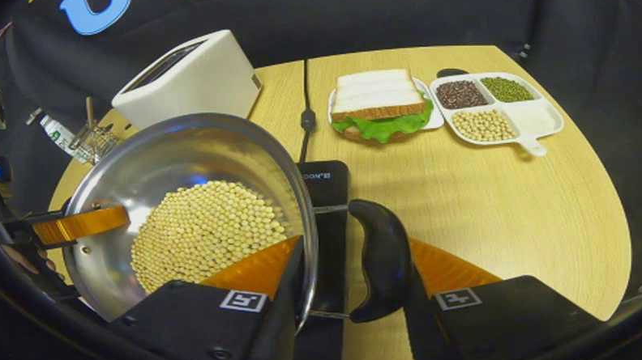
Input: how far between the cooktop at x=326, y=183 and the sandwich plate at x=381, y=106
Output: It comes to 0.102 metres.
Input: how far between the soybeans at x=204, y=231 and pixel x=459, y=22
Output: Around 0.741 metres.
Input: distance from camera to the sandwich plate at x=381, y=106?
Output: Somewhere near 0.219 metres.
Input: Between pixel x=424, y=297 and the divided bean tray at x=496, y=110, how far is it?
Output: The distance is about 0.241 metres.
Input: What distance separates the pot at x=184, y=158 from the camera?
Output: That's 0.218 metres.
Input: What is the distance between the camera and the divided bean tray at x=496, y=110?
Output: Estimated at 0.205 metres.
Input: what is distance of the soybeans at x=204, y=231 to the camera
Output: 0.189 metres or so.
